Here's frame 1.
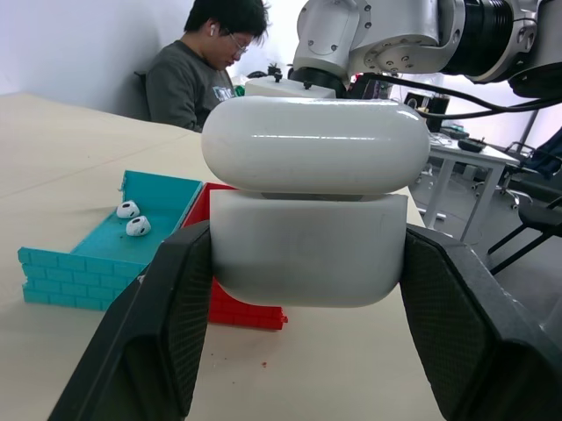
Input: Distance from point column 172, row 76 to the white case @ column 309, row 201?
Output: 930 mm
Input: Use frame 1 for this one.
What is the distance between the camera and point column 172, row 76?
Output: 895 mm
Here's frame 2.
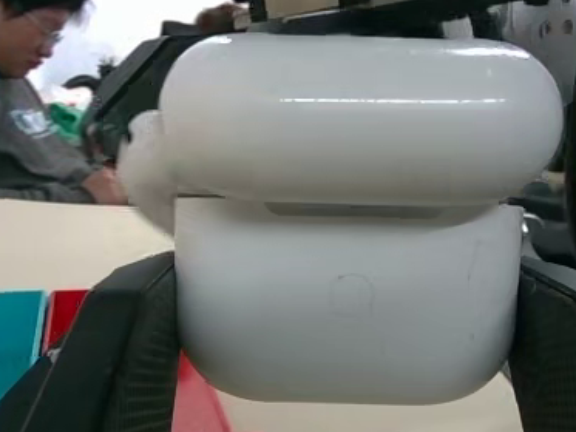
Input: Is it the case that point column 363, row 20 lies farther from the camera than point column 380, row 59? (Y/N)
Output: Y
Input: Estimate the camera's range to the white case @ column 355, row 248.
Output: 82 mm
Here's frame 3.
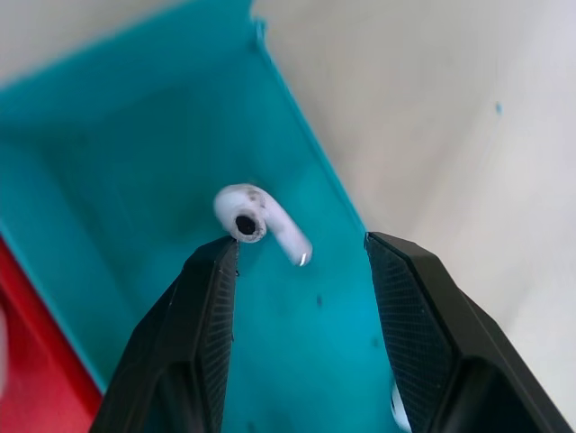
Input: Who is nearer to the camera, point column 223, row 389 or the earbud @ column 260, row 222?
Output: Point column 223, row 389
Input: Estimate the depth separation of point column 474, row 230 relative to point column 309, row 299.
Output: 31 mm
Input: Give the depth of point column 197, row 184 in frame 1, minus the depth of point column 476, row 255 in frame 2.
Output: 262 mm
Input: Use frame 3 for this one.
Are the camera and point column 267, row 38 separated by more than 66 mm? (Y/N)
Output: Y
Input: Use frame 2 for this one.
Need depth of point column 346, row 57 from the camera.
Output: 77 mm
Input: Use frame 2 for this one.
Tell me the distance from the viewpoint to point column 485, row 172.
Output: 75 mm
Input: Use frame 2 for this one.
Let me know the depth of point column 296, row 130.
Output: 73 mm
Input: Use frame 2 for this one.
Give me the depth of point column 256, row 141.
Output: 74 mm
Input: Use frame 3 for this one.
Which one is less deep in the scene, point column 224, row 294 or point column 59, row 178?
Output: Point column 224, row 294
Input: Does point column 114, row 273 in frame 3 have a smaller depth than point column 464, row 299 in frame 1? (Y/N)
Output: N
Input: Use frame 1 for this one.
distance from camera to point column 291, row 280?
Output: 85 mm
